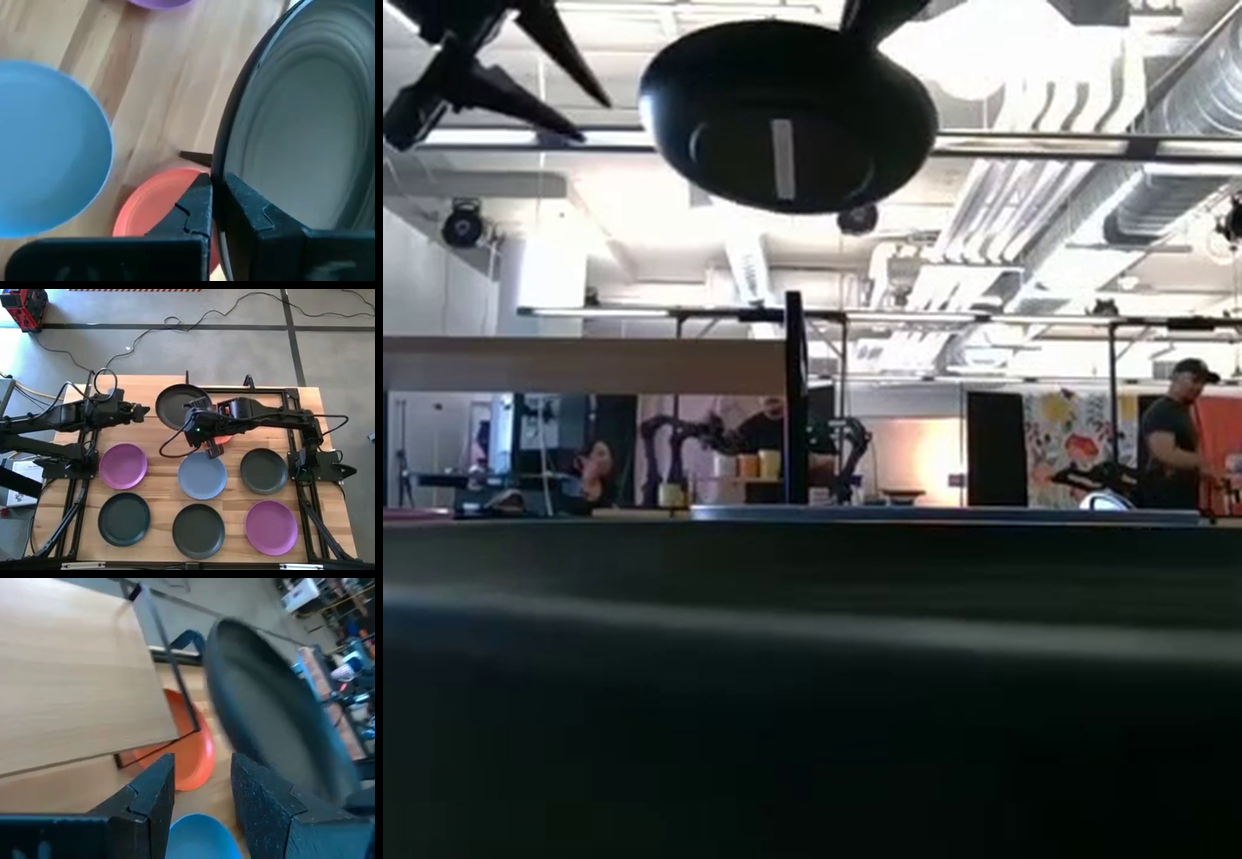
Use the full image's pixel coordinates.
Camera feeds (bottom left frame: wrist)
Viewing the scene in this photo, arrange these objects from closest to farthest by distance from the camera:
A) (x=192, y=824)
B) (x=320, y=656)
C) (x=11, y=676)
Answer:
(x=11, y=676) → (x=192, y=824) → (x=320, y=656)

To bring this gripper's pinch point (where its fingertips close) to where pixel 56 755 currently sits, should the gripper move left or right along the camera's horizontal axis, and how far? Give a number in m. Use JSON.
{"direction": "left", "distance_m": 0.113}

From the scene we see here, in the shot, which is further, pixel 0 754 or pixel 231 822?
pixel 231 822

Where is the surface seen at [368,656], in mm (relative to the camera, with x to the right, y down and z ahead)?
(1677, -576, 2357)

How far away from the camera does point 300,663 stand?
1.625m

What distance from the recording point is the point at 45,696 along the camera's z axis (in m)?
0.211

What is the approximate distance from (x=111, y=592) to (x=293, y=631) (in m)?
3.947

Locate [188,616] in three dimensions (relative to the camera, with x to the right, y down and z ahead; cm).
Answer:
(0.2, -97.6, 241.0)

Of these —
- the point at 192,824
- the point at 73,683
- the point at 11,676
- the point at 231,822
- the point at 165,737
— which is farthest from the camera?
the point at 231,822

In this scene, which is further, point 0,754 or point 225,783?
point 225,783

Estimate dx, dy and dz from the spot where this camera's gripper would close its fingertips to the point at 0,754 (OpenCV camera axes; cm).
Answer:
(-14.0, 0.6, 6.4)

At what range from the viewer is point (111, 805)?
0.200 feet

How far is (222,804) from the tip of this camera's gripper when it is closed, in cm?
44.4

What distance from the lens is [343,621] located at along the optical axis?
14.801ft

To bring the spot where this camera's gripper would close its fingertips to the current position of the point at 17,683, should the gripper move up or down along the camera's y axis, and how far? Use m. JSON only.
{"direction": "up", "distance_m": 0.049}

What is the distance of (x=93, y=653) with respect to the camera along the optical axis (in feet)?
0.858

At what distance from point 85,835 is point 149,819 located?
2.3 cm

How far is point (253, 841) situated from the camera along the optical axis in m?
0.082

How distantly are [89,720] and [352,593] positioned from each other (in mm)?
5407

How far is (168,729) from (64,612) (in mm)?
165

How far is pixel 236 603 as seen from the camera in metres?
3.399

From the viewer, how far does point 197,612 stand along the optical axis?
101.51 inches

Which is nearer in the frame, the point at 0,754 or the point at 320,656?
the point at 0,754

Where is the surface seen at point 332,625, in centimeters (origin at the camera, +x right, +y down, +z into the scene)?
(263.3, -169.7, 461.9)

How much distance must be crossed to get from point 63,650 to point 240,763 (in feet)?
0.713

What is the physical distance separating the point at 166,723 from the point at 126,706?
53 millimetres

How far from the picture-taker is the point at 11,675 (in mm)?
199
